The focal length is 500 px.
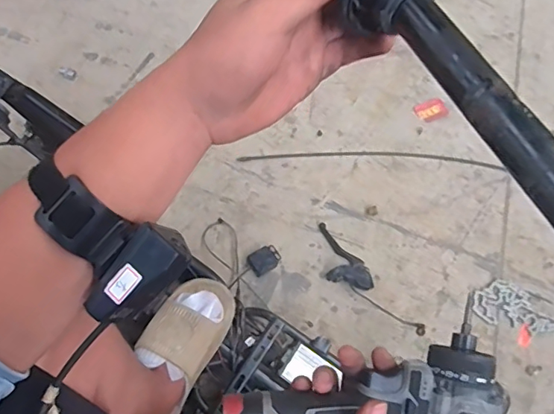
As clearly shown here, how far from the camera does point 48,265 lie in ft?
0.95

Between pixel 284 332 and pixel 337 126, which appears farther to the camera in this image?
pixel 337 126

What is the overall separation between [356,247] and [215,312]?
392 mm

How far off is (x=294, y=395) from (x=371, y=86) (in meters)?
1.01

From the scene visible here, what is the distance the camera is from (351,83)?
1249 millimetres

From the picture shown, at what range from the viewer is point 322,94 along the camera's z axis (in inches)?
47.69

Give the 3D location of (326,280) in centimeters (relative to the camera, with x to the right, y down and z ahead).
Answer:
(10.1, 15.3, 104.6)

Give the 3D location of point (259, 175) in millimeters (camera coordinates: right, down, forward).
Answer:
(-42, -69, 1132)

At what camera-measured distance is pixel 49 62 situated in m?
1.20

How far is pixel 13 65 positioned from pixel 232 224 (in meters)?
0.66

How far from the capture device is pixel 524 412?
0.98 meters

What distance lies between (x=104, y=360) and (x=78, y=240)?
0.738 feet

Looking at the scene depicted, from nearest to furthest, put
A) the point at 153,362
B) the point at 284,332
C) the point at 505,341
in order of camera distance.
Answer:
the point at 153,362 → the point at 284,332 → the point at 505,341

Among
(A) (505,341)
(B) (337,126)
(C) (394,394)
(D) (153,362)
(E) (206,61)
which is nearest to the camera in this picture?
(E) (206,61)

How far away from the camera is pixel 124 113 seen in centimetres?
30.0

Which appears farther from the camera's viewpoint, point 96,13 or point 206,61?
point 96,13

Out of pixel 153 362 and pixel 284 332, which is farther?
pixel 284 332

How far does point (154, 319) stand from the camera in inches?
31.90

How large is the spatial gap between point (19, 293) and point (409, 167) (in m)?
1.00

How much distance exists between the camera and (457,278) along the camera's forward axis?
1.08 m

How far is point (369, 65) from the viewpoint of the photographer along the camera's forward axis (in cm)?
128.9

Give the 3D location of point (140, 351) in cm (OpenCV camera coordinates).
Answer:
(-21.8, 23.2, 76.9)

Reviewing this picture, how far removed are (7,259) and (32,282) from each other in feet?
0.07
